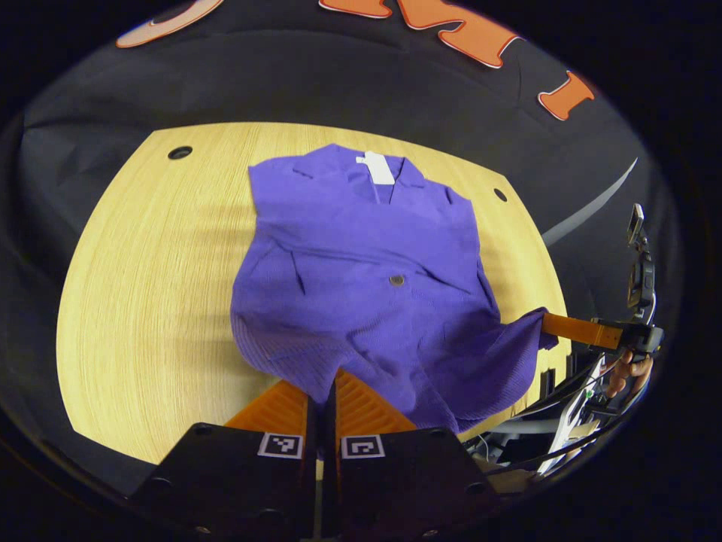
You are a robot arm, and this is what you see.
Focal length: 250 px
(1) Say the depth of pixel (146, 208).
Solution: 270 mm
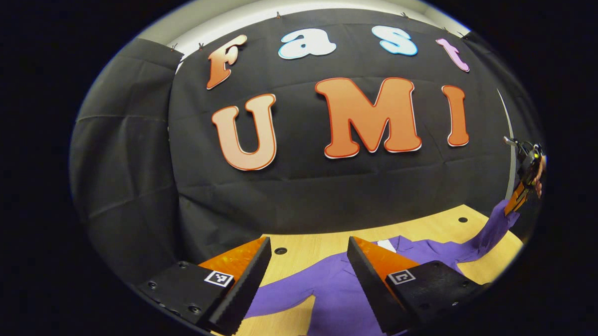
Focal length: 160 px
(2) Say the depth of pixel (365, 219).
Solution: 650 mm
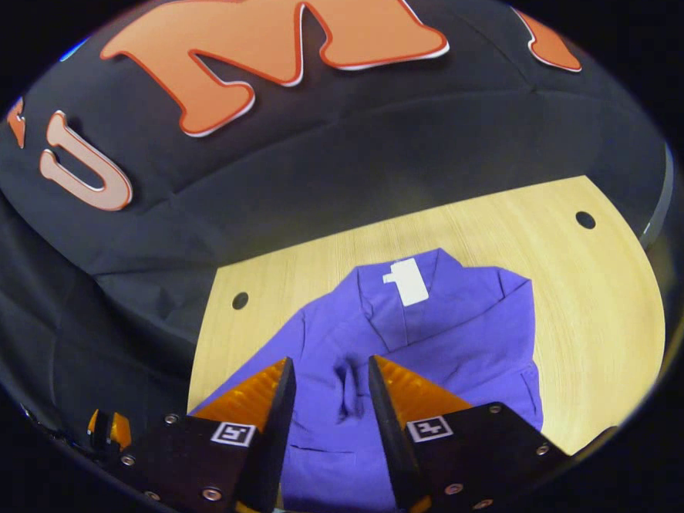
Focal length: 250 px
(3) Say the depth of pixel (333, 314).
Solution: 451 mm
